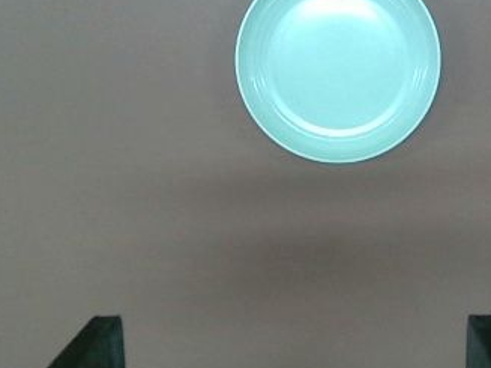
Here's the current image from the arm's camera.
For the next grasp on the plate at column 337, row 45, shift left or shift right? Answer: right
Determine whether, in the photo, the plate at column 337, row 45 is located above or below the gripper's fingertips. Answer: above
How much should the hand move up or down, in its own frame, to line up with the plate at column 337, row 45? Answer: up 8.8 cm
